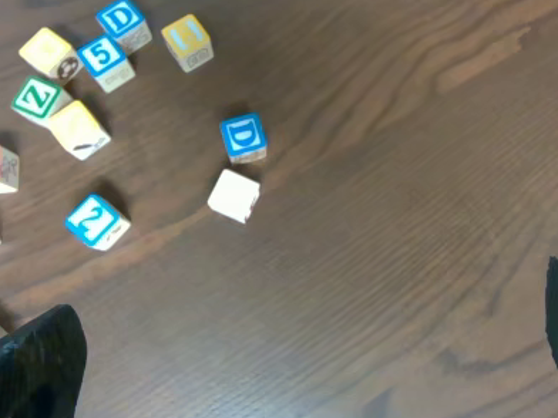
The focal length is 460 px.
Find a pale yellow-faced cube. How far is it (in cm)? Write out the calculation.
Pixel: (188, 43)
Opposite edges: (175, 22), (203, 63)
Apparent span = √((203 − 175)² + (63 − 22)²) = 50 px
Actual span ≈ 4.1 cm
Distance from the camera = focal length × actual span / apparent span = 460 × 4.1 / 50 = 37.7 cm
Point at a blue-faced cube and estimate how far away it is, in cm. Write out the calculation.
Pixel: (97, 223)
Opposite edges: (77, 206), (116, 241)
Apparent span = √((116 − 77)² + (241 − 206)²) = 52 px
Actual span ≈ 4.0 cm
Distance from the camera = focal length × actual span / apparent span = 460 × 4.0 / 52 = 35.4 cm
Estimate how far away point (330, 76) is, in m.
0.42
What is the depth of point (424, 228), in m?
0.39
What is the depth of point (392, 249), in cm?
38.6
